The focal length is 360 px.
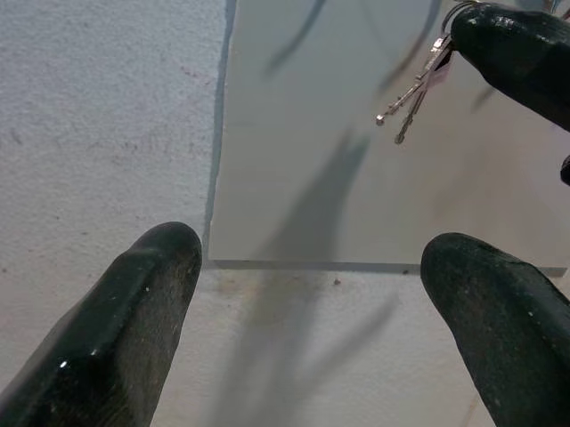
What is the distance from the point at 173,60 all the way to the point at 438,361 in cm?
28.1

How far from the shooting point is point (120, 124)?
6.02 inches

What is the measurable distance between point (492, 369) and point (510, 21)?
0.091 meters

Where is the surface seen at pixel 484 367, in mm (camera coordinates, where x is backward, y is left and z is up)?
(-75, -41, -33)

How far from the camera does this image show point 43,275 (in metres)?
0.164

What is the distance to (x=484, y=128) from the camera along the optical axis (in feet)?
0.684

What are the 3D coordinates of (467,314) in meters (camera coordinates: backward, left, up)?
(-0.080, -0.040, -0.023)

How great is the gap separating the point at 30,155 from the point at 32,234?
35 millimetres

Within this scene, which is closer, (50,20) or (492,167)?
(50,20)

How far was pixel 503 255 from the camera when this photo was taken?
0.078 meters

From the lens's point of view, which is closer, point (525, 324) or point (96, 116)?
point (525, 324)

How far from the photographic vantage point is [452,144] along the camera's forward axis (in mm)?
206

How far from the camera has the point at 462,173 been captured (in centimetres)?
21.7

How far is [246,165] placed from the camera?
0.174m

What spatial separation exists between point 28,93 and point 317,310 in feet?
0.592

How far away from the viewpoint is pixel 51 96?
0.463 ft

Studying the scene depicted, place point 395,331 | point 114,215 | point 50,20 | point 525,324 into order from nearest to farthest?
point 525,324 < point 50,20 < point 114,215 < point 395,331

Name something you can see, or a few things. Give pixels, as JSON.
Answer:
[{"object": "keys", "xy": [414, 93]}]
